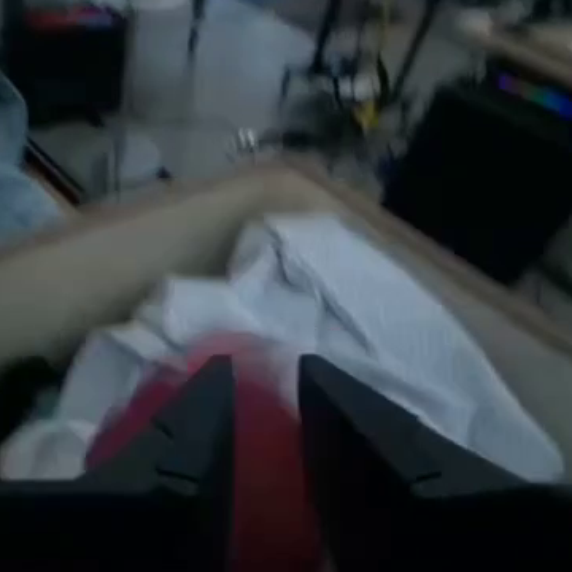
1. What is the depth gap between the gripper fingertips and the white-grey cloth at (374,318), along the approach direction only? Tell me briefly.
Something like 146 mm.
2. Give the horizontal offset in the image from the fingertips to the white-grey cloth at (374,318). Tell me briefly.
Maybe 70 mm to the right.
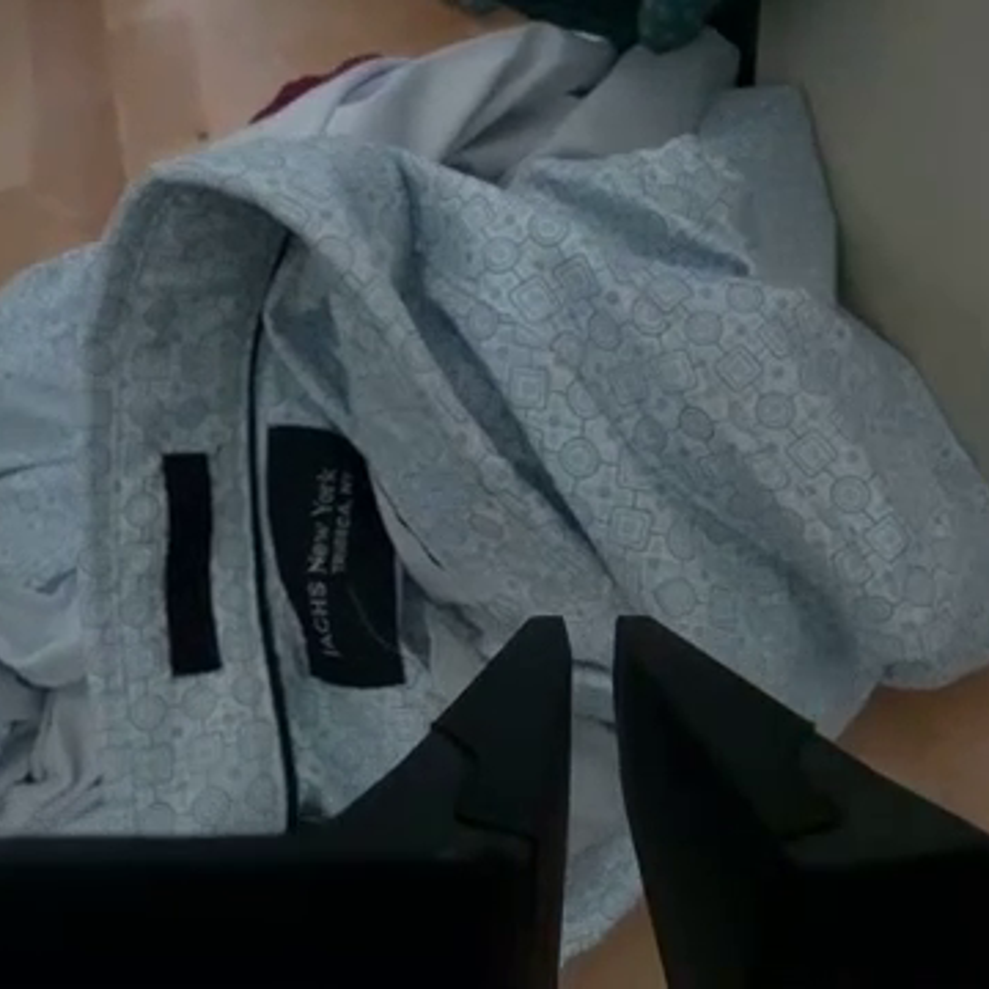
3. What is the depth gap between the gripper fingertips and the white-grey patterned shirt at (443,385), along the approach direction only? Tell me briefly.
Something like 66 mm.
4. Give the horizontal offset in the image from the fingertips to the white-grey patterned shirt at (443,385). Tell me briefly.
Maybe 22 mm to the left.
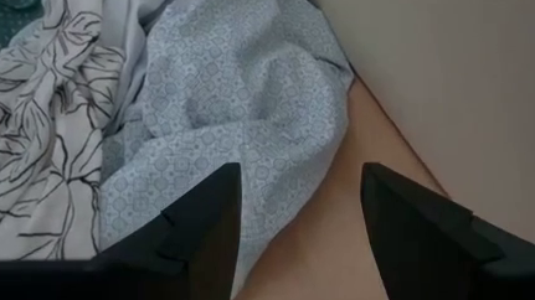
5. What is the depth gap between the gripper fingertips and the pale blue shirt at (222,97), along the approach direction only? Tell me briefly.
Something like 131 mm.
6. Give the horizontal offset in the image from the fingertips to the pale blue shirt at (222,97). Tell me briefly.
Maybe 34 mm to the left.
